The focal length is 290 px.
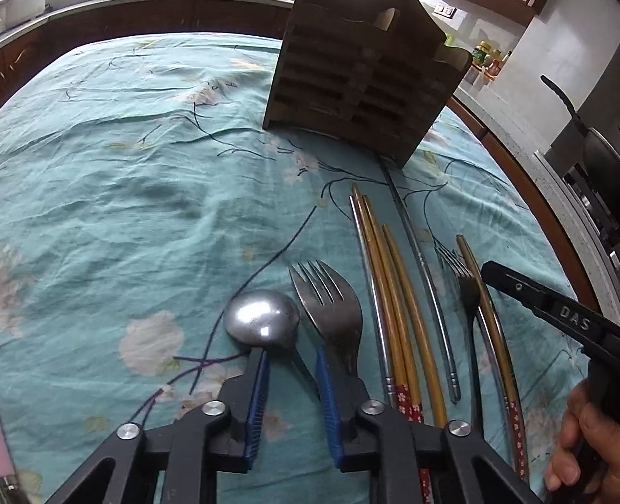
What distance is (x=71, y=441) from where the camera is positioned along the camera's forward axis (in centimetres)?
7.3

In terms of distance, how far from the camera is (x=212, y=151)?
0.205 m

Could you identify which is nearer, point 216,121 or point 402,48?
point 402,48

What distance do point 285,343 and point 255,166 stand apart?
0.448 ft

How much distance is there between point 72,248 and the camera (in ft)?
0.410

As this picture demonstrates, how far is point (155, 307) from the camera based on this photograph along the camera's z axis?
0.416ft

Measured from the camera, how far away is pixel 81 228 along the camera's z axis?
0.134 meters

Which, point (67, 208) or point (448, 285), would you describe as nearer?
point (67, 208)

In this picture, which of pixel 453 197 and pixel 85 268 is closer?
pixel 85 268

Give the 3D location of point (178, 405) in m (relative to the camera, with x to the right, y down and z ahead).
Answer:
(-0.058, 0.067, 0.104)

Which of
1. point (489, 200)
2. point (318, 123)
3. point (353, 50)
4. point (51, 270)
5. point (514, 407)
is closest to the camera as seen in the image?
point (51, 270)

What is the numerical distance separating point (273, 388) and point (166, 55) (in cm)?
45.5

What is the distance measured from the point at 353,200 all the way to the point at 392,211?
37 millimetres

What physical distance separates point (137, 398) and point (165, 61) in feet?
1.347

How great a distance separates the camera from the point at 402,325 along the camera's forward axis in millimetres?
166

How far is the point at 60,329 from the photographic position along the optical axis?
0.100 metres

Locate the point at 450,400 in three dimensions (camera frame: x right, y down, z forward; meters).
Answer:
(0.090, 0.090, 0.147)

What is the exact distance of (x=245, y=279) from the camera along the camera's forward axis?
0.501 feet

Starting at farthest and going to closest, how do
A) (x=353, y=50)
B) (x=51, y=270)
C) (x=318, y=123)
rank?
(x=318, y=123)
(x=353, y=50)
(x=51, y=270)

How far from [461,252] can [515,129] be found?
0.825m

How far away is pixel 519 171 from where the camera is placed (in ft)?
1.593

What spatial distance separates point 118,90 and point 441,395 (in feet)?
1.324

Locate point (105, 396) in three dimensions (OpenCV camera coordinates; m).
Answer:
(-0.092, 0.063, 0.093)
